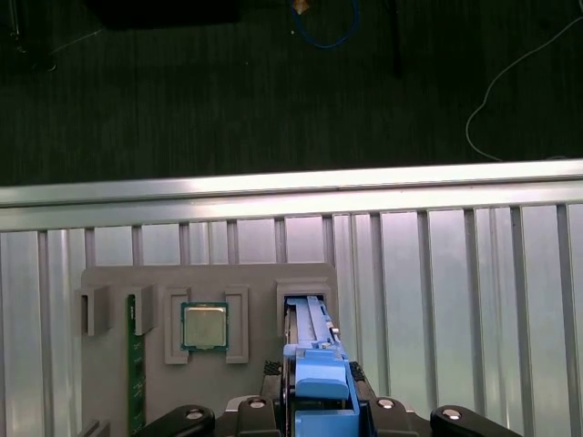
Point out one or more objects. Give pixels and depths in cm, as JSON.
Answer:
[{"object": "disk", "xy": [319, 377], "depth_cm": 12.1}]

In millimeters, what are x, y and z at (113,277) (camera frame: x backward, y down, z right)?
(-290, 44, -144)

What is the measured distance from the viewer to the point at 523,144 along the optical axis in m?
1.140

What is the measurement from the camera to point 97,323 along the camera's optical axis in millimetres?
270

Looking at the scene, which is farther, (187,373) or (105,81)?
(105,81)

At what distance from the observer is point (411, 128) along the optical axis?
3.705 feet

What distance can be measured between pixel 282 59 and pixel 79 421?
1085 mm

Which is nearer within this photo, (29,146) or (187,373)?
(187,373)

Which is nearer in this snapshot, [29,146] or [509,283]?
[509,283]

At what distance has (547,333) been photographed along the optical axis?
299mm

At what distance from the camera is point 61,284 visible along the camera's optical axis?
29.5 cm

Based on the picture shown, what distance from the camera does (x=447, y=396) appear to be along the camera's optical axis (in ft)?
0.973

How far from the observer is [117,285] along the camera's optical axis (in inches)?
11.37

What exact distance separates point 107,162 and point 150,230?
37.57 inches

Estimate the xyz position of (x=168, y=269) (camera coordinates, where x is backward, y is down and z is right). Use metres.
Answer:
(-0.290, 0.037, -0.099)

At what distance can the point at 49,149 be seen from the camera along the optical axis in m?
1.115

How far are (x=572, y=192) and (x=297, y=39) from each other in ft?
3.346

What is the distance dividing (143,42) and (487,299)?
1.212m
